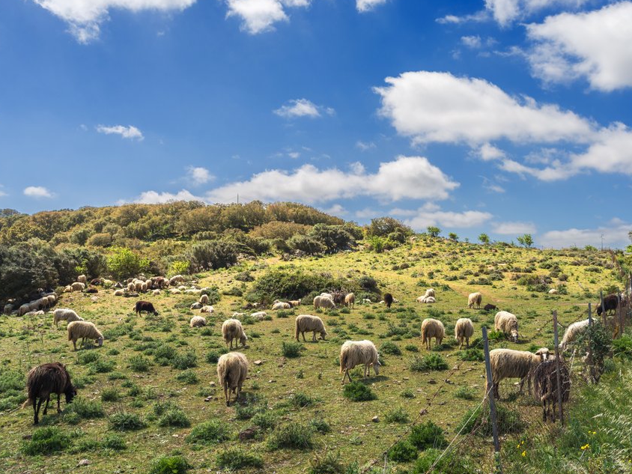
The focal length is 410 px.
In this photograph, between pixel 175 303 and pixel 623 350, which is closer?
pixel 623 350

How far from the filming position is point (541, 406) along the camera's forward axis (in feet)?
35.0

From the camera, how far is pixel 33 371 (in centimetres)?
1190

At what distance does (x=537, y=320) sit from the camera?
1017 inches

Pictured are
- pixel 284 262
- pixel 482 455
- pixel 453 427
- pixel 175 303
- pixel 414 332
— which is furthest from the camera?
pixel 284 262

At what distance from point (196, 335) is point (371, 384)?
13198mm

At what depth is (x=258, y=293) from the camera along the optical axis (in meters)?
40.0

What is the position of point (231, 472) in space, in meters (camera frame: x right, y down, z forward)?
(-1.76, 4.96, 8.58)

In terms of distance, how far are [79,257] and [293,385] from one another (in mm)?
47667

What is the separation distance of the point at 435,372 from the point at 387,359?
2.59 m

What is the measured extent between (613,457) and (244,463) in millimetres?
6820

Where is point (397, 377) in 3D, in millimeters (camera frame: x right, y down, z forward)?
(3088, 5276, 15312)

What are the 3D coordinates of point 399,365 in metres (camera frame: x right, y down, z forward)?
(3.49, 5.36, 17.00)

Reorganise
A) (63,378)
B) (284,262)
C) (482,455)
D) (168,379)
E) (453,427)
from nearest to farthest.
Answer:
(482,455), (453,427), (63,378), (168,379), (284,262)

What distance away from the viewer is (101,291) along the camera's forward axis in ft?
146

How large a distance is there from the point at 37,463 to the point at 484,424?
10099 millimetres

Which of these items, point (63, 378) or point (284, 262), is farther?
point (284, 262)

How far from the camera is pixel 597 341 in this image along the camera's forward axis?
11412 mm

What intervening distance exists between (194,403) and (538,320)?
2199 cm

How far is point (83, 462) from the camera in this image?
30.0ft

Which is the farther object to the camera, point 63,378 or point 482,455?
point 63,378

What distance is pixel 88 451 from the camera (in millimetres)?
9768

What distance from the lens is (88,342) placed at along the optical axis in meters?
21.6
